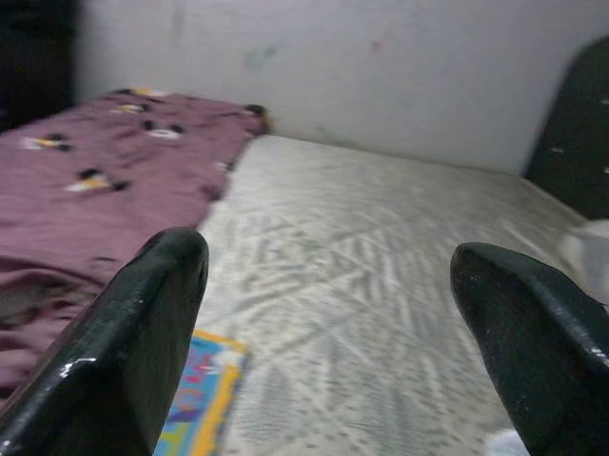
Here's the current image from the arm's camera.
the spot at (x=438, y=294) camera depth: 25.9 inches
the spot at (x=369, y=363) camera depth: 19.3 inches
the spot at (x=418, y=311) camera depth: 24.0 inches
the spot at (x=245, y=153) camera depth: 47.4 inches
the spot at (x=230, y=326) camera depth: 20.1 inches
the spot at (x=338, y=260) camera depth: 27.9 inches
